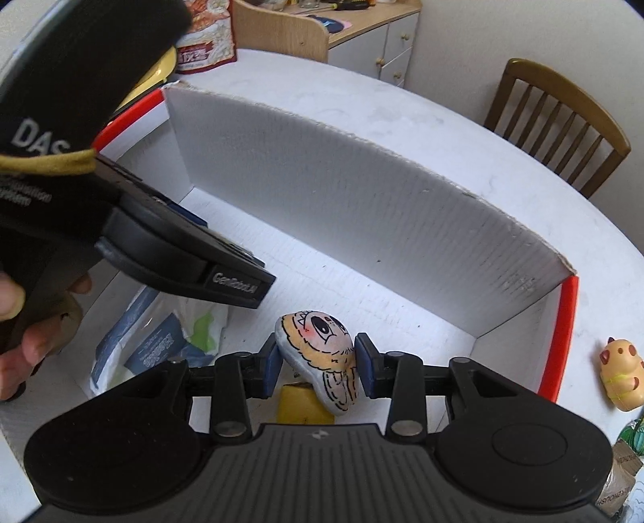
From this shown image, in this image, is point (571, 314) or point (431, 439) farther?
point (571, 314)

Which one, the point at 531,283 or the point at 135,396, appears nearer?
the point at 135,396

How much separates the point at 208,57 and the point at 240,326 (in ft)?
1.365

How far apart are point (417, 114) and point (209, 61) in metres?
0.322

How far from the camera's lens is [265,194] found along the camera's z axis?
0.207 metres

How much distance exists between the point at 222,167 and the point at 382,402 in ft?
0.644

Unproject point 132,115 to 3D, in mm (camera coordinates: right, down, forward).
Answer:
(-124, -104, 154)

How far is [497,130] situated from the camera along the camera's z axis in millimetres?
748

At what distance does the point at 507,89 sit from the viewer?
1.972 feet

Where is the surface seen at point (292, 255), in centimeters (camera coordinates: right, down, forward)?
(-1.8, -1.1, 21.7)

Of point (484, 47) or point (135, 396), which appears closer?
point (135, 396)

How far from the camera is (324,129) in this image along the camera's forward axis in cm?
14.0

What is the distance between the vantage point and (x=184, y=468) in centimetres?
4.2

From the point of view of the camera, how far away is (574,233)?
257 mm

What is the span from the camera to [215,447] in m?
0.052

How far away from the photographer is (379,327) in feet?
0.652

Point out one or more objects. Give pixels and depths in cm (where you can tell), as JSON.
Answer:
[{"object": "small yellow animal toy", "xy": [620, 374]}, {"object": "box floor", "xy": [322, 277], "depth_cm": 21.1}]

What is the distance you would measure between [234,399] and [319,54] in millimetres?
492
